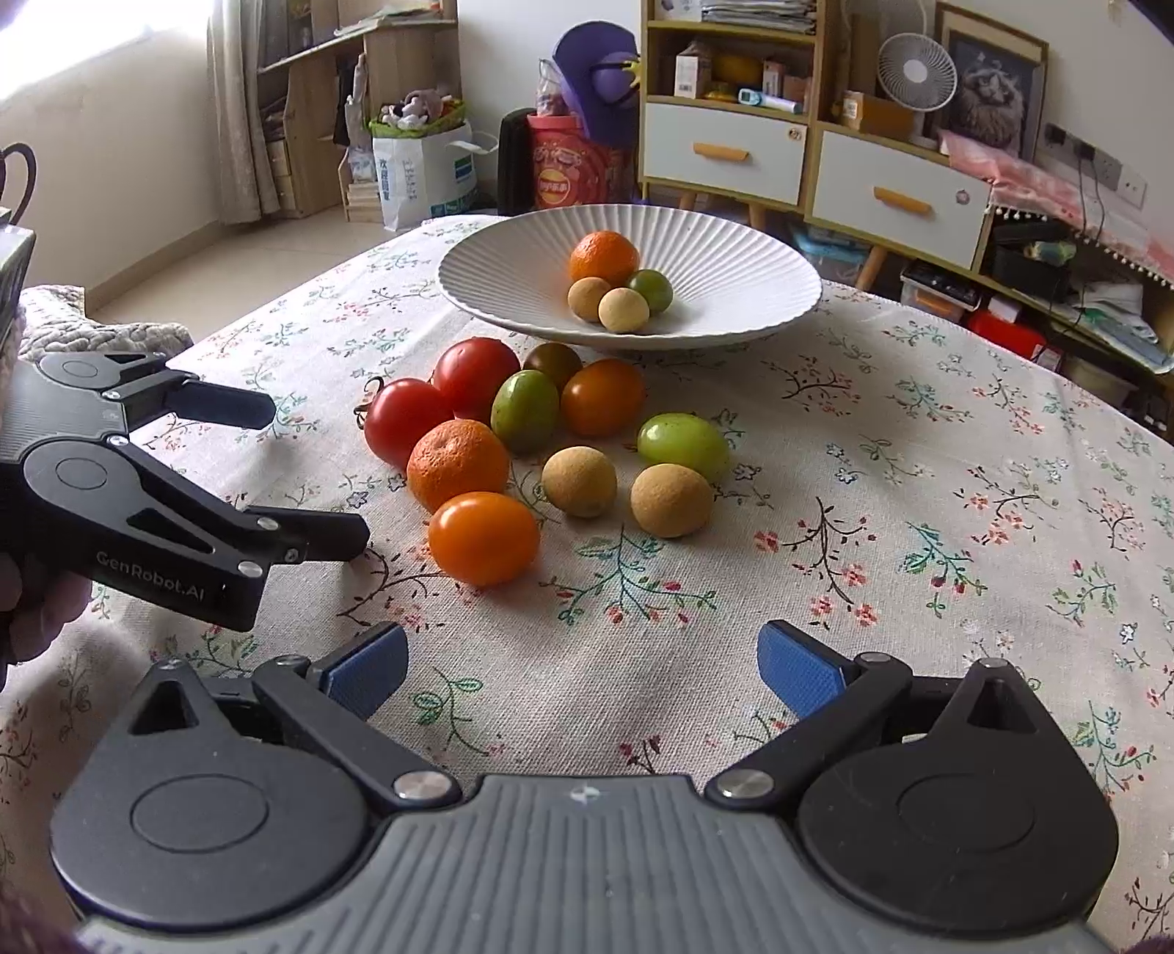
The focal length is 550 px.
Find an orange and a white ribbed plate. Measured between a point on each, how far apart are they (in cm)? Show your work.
Orange: at (458, 459), depth ≈ 17.6 cm
White ribbed plate: at (739, 282), depth ≈ 28.9 cm
Offset across the image ≈ 17.2 cm
Depth offset = 28.9 - 17.6 = 11.3 cm
Total distance = sqrt(offset across the image^2 + depth offset^2) = sqrt(17.2^2 + 11.3^2) = 20.6 cm
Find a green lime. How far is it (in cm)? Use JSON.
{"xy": [650, 282], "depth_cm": 27.5}
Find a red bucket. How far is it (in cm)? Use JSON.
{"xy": [577, 170], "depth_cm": 116.1}
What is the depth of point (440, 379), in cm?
22.0
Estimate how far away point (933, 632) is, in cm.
15.4
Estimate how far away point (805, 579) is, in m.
0.172
